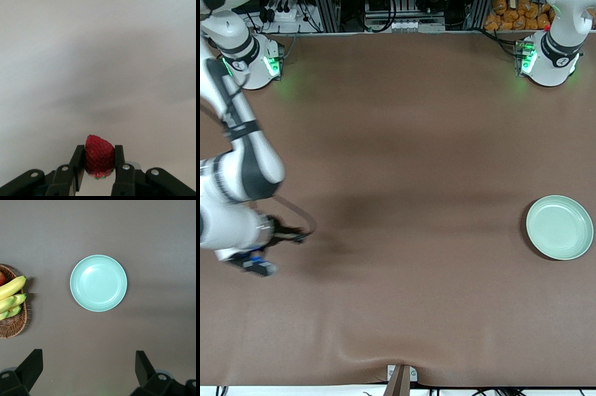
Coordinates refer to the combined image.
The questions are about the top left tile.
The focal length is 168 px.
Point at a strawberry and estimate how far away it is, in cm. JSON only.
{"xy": [99, 156], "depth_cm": 14.3}
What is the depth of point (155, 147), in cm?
29.5
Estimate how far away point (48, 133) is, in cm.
33.1
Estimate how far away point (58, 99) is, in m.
0.296
